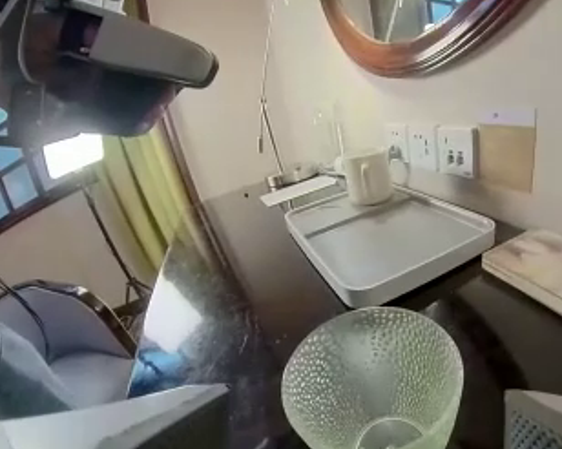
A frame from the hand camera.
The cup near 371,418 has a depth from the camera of 9.2 cm.
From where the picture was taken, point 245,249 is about 51.6 cm away.
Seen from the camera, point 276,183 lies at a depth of 91.4 cm.
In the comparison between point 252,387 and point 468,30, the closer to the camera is point 252,387.
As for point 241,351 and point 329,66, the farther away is point 329,66.
